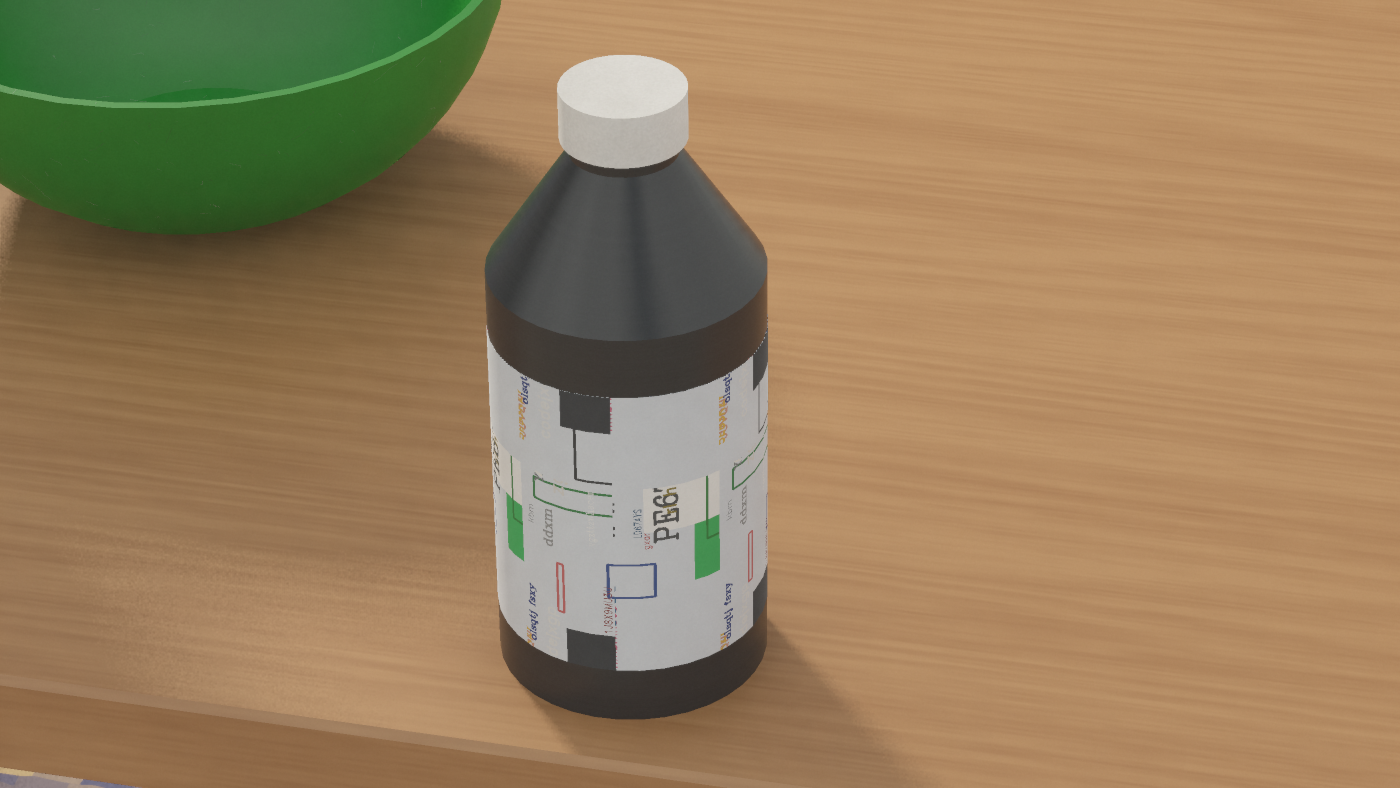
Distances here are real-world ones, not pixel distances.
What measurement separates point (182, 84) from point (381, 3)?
66 mm

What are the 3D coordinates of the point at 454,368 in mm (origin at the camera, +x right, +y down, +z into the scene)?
(-68, -7, 1130)

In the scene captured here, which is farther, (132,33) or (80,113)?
(132,33)

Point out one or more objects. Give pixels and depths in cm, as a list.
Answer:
- bottle [629, 412]: 94.9 cm

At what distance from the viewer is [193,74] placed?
1.258 metres

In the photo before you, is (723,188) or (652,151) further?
(723,188)

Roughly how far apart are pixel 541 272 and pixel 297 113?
19.7 centimetres

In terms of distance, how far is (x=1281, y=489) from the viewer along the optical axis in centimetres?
107.8

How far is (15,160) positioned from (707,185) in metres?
0.266

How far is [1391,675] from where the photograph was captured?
1.011 m

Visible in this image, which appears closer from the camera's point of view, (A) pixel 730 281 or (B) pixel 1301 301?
(A) pixel 730 281

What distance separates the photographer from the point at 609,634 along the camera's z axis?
38.75 inches

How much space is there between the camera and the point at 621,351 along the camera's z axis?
940 millimetres

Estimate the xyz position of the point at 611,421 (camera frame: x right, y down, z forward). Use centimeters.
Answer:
(-2.0, 0.6, 95.0)

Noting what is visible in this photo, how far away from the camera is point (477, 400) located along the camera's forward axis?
1116mm

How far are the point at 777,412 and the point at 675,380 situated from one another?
0.545 feet

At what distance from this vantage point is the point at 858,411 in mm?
1110

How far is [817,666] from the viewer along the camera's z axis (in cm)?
101.6
